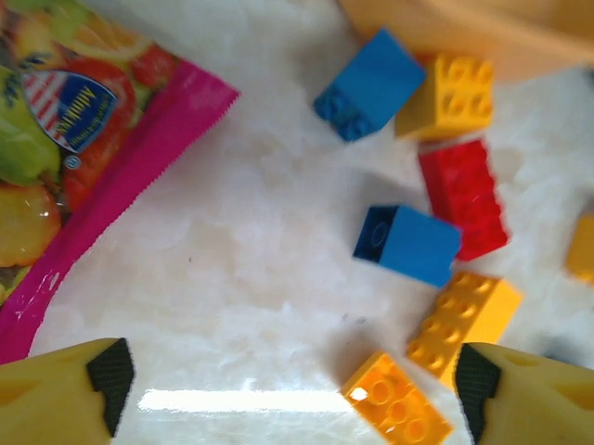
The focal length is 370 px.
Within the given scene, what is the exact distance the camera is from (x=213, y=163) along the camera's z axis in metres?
0.183

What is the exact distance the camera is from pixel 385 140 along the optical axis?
206mm

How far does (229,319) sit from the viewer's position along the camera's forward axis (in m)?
0.188

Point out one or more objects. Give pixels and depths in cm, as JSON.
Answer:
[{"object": "fruit-printed snack bag", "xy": [65, 177], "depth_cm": 14.2}, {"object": "blue brick", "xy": [408, 243], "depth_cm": 17.7}, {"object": "red brick", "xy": [461, 197], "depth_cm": 19.6}, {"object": "shield-shaped badge", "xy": [68, 106], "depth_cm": 13.7}, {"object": "table", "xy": [233, 279], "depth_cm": 18.8}]

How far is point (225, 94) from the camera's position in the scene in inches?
6.31

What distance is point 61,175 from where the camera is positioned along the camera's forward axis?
0.463ft

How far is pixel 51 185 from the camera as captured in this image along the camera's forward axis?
140 millimetres

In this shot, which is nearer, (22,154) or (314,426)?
(22,154)

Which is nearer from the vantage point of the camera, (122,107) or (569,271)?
(122,107)

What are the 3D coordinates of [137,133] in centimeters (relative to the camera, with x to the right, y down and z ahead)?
(-6.5, -3.9, 15.4)

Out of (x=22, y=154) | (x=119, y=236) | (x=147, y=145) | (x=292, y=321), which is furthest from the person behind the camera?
(x=292, y=321)

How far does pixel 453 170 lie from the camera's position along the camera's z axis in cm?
19.6

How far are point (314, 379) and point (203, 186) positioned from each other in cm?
12.0

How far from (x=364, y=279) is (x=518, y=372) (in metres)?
0.134

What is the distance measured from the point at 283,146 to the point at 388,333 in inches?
4.78

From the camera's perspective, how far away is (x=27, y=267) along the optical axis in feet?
0.474

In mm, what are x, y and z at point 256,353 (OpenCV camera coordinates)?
(-18, 68, 192)

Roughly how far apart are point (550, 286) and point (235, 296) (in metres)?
0.207
